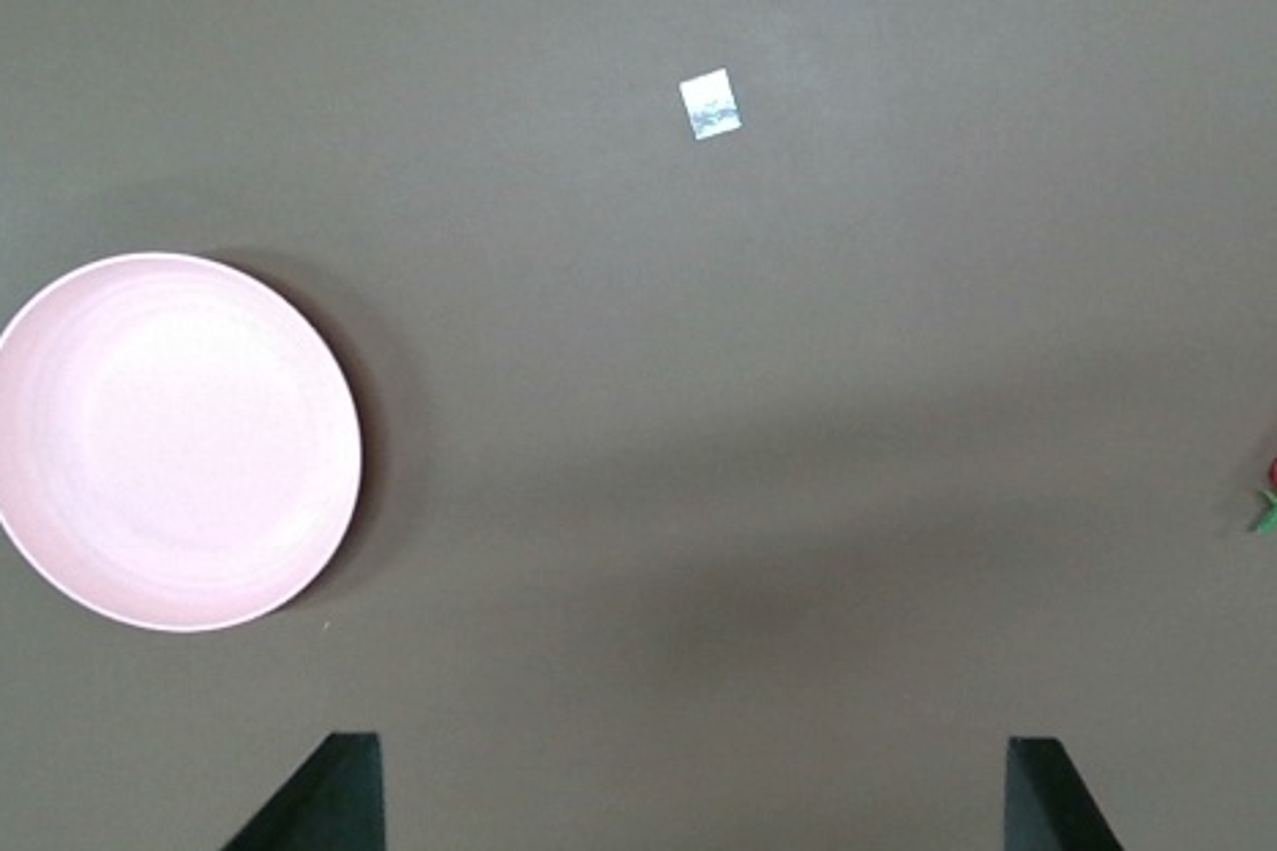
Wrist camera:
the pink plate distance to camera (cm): 56
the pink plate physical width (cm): 20
